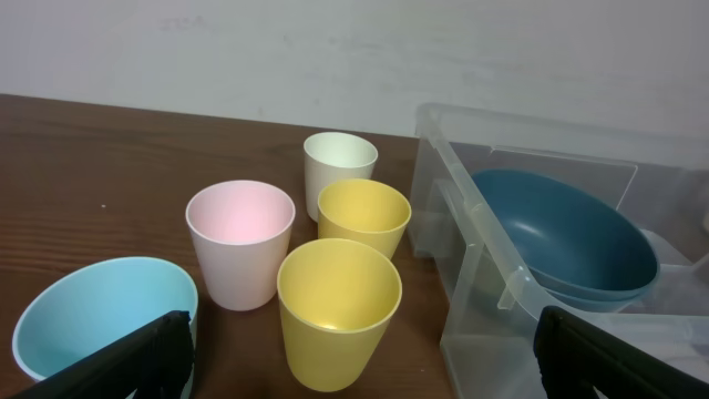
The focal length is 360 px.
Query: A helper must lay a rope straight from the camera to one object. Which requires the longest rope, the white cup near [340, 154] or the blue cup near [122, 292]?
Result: the white cup
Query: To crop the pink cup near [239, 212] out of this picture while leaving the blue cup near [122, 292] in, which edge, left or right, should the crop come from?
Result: right
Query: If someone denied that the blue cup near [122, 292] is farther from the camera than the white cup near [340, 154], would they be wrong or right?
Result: right
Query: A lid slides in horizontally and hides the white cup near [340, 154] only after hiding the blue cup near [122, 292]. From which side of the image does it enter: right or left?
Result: left
